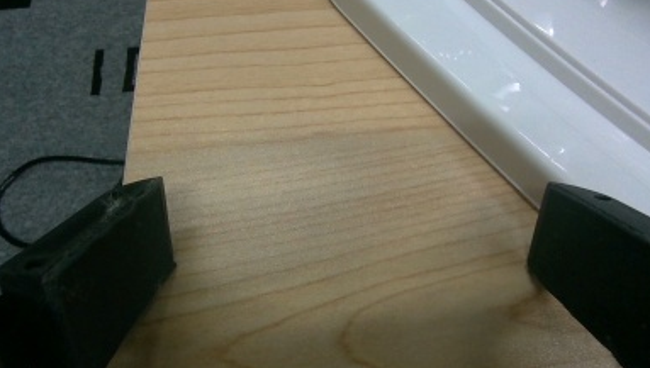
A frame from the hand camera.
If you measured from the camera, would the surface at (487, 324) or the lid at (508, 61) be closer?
The surface at (487, 324)

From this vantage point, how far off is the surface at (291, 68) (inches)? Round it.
5 inches

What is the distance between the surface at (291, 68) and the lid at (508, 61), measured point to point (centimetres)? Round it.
7 centimetres

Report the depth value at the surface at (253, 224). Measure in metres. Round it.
0.10 metres

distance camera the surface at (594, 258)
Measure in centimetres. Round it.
7 centimetres

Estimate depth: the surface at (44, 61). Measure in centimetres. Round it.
89 centimetres

